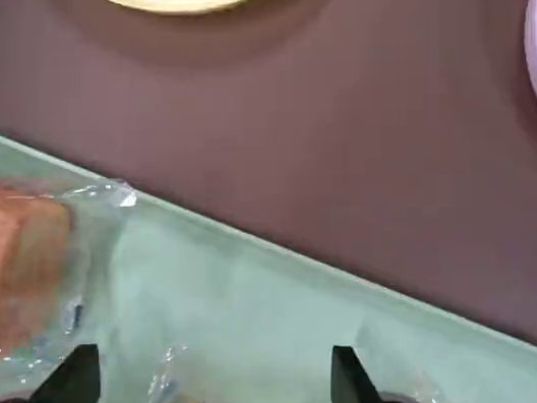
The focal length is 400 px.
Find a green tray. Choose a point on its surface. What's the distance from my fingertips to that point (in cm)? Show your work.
Where the fingertips would meet: pixel (217, 351), depth ≈ 15.6 cm
Green tray: pixel (258, 311), depth ≈ 20.6 cm
Forward = object depth - fingertip depth = 20.6 - 15.6 = 5.0 cm
Right of the fingertips ≈ 1.9 cm
Down from the fingertips ≈ -0.5 cm
Distance = √(forward² + right² + down²) = √(5.0² + 1.9² + (-0.5)²) = 5.4 cm
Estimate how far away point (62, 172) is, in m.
0.20
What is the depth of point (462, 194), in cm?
20.7
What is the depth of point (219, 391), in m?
0.21
